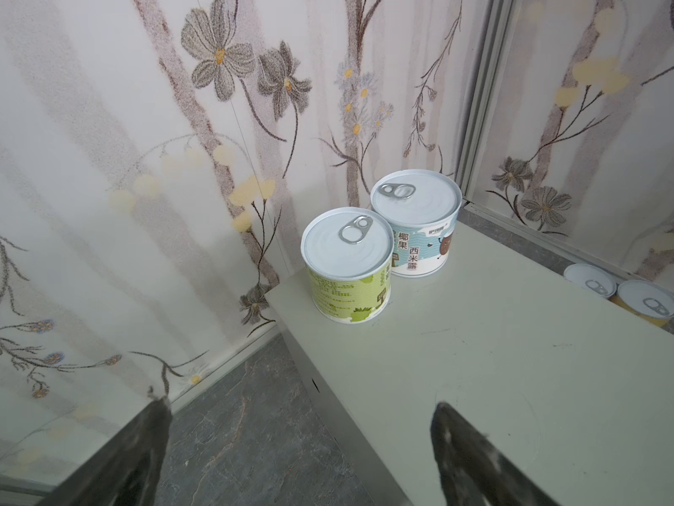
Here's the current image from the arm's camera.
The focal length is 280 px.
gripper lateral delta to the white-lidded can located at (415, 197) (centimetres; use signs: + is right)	10.5
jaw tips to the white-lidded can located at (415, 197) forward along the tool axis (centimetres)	17.9
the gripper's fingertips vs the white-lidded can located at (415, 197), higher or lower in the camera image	lower
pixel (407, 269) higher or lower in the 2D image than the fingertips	higher
